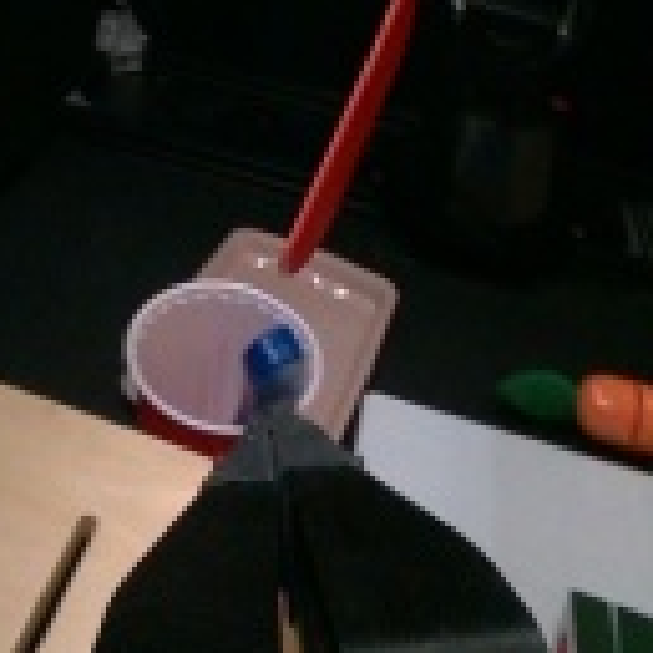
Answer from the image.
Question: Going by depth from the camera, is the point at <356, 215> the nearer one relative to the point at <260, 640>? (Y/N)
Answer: N

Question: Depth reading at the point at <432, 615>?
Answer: 81mm

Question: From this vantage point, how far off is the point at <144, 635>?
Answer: 78mm

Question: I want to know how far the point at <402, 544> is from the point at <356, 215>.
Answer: 647mm

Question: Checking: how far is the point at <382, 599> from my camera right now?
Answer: 85mm

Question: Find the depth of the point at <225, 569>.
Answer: 93mm

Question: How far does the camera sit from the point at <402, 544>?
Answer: 96mm

